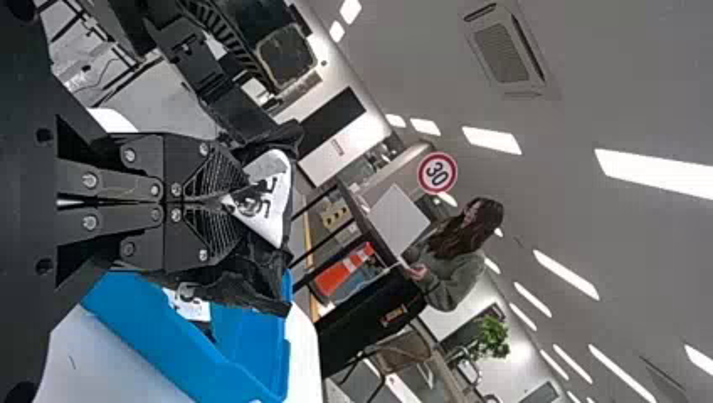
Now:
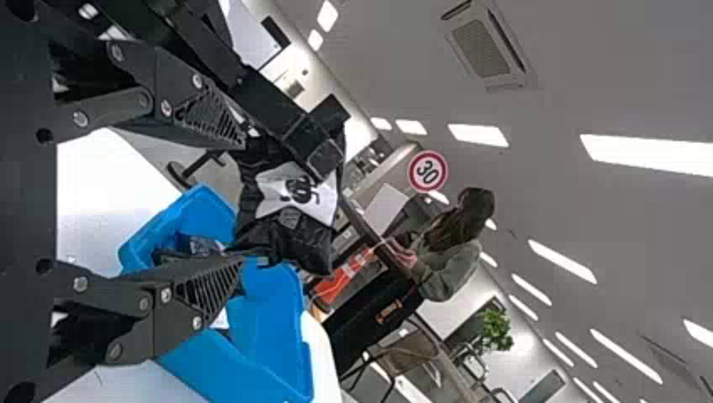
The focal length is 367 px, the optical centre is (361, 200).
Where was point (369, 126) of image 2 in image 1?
[382, 122]
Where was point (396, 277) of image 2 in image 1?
[395, 277]
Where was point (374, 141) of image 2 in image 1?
[387, 138]
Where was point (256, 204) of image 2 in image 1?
moved
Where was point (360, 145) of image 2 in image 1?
[373, 140]
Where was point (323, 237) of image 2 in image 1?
moved
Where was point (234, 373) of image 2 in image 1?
[206, 372]
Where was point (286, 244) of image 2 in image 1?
moved
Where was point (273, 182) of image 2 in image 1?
moved
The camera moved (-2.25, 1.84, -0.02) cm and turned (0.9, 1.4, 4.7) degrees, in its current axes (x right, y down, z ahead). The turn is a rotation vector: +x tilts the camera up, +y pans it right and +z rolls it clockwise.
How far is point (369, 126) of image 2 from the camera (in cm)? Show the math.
Match in image 1: (382, 122)
Lens distortion: small
With the camera's turn undone = (382, 122) rotated by (-0.9, -1.4, -4.7) degrees = (367, 127)
Shift in x = 367 - 369 = -2 px, too small to triangulate
Depth by eye ≈ 722.9 cm
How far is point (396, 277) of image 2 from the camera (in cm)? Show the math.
Match in image 1: (395, 277)
Lens distortion: small
With the camera's turn undone = (395, 277) rotated by (-0.9, -1.4, -4.7) degrees = (393, 280)
Shift in x = 393 - 396 = -3 px, too small to triangulate
Depth by eye ≈ 194.4 cm
